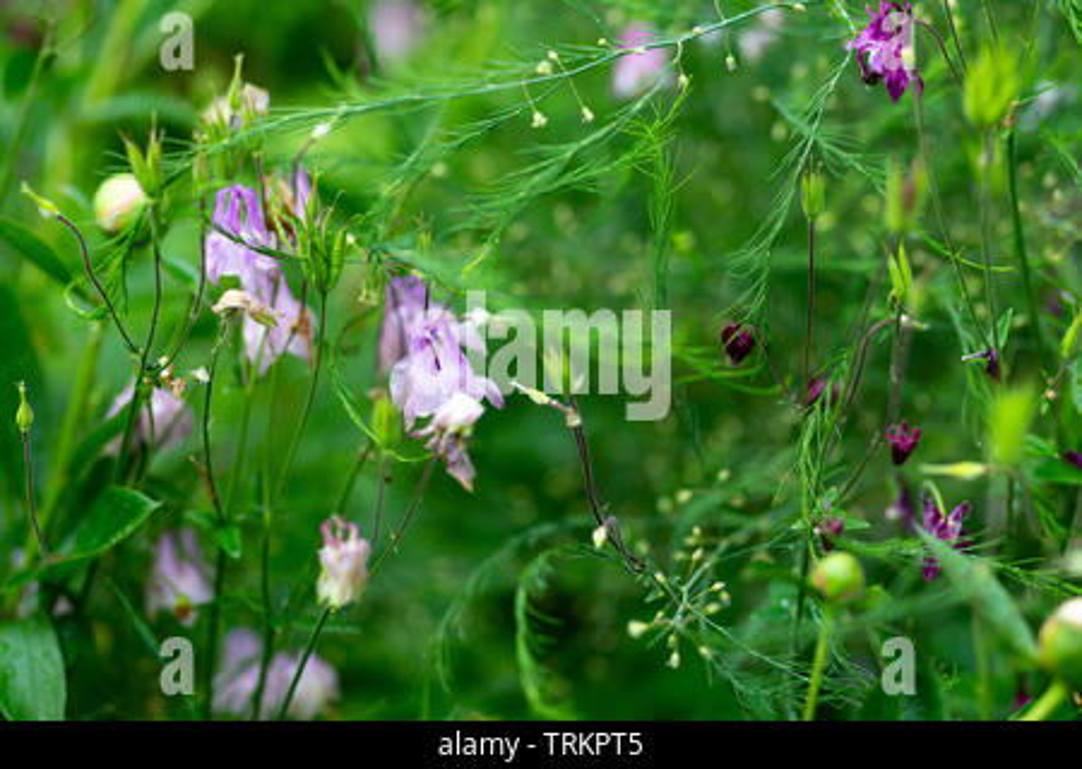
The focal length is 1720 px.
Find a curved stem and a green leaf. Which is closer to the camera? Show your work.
Curved stem: at (304, 662), depth ≈ 51.4 cm
Green leaf: at (984, 597), depth ≈ 43.6 cm
Compare the depths: 43.6 < 51.4
Closer to the camera: green leaf
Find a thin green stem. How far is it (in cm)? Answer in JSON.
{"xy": [1023, 246], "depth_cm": 49.1}
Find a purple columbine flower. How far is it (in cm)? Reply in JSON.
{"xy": [258, 275], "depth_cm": 54.4}
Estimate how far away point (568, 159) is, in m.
0.53
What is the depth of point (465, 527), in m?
0.80
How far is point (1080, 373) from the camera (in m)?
0.52
